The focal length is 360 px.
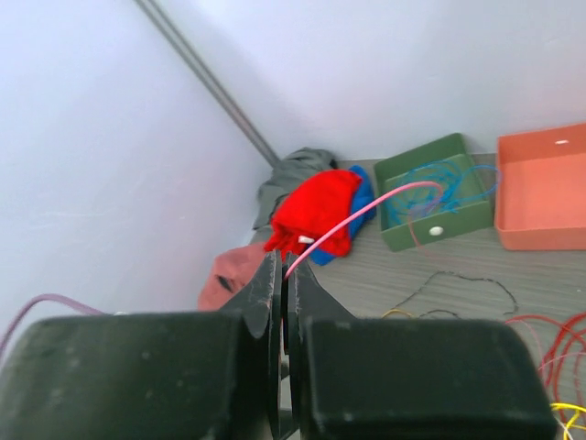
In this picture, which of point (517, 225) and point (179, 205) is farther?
point (179, 205)

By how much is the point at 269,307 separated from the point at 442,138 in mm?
709

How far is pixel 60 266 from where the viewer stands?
0.67 m

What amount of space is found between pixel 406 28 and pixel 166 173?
1.865 ft

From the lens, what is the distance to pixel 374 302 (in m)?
0.64

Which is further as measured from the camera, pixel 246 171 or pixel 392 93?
pixel 246 171

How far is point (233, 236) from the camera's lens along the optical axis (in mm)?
971

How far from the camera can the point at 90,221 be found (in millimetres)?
704

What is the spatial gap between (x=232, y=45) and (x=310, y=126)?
0.820 feet

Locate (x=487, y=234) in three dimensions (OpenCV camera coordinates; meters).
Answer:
(0.326, 0.025, 0.601)

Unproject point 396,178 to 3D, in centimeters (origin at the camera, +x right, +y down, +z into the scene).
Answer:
(22.3, -9.0, 78.1)

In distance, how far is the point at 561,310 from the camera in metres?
0.48

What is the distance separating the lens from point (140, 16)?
744 millimetres

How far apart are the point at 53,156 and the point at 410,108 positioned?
26.60 inches

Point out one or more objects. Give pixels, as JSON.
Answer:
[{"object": "thin pinkish-red wire", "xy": [352, 215]}]

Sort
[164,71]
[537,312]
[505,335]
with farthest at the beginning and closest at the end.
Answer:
[164,71] → [537,312] → [505,335]

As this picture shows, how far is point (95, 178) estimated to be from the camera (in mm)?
706

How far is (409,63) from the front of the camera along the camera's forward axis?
2.014ft
